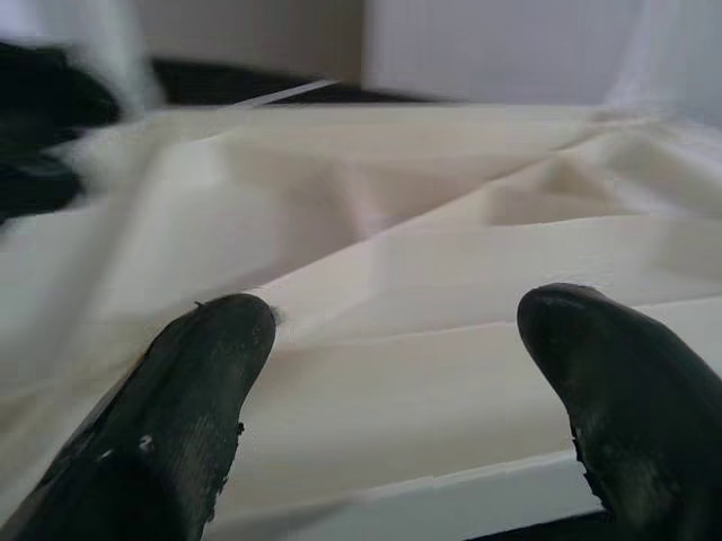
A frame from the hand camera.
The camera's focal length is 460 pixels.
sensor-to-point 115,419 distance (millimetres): 61
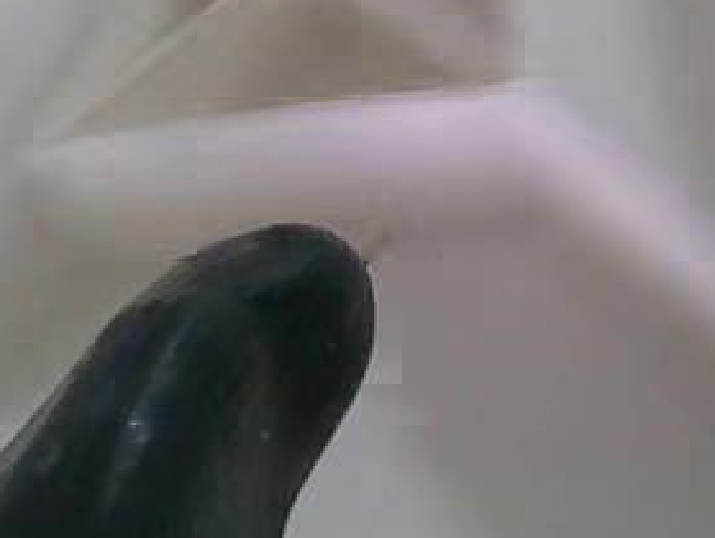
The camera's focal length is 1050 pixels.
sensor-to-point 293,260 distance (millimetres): 91
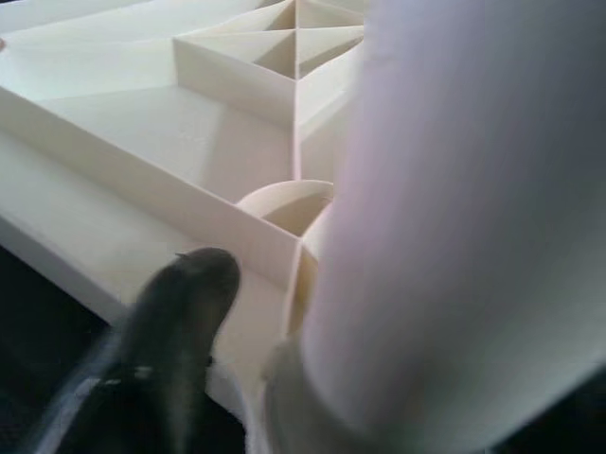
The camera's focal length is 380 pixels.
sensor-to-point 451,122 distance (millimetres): 73
